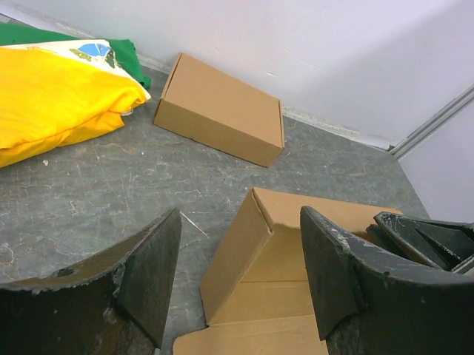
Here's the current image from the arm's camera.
Quick one: is the box at pixel (206, 106) under 150 millimeters wide? (yes/no)
no

Give the depth of the box at pixel (206, 106) relative to the camera. I need it in mm. A rough figure will do. Digits only.
562

